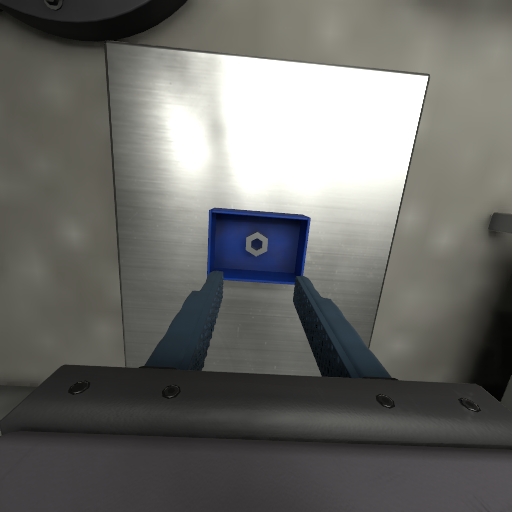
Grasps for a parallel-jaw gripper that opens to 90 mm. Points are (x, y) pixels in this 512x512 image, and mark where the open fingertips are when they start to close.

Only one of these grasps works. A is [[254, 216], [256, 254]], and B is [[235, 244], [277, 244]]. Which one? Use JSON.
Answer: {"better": "B", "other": "blocked"}

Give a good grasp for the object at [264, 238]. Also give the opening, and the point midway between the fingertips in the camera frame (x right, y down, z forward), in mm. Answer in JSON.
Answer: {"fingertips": [[239, 244], [273, 240]], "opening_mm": 55, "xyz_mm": [1, -22, 385]}

